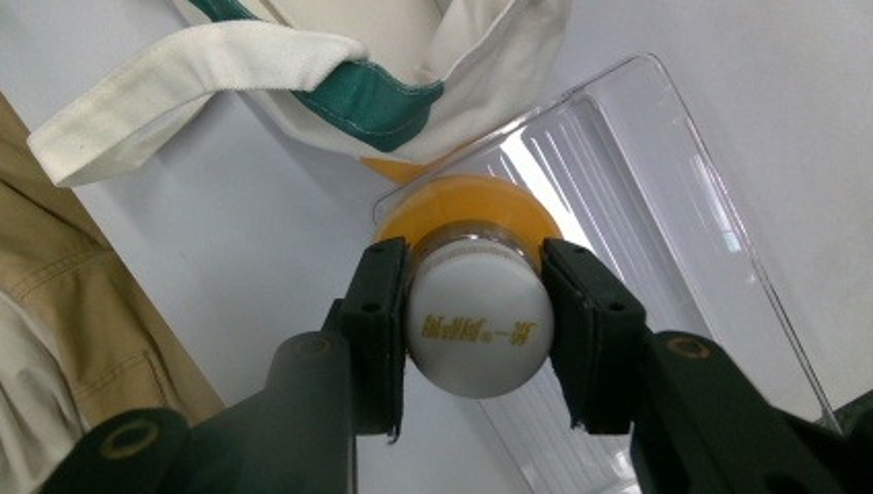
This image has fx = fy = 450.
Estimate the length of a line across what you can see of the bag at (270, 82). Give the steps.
True span ≈ 20.6 cm
Edges: (84, 95), (548, 65)
Apparent span = √((548 − 84)² + (95 − 65)²) = 465 px
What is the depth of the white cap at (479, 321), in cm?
8.9
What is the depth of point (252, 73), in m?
0.16
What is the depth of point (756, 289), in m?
0.30
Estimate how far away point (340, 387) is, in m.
0.06
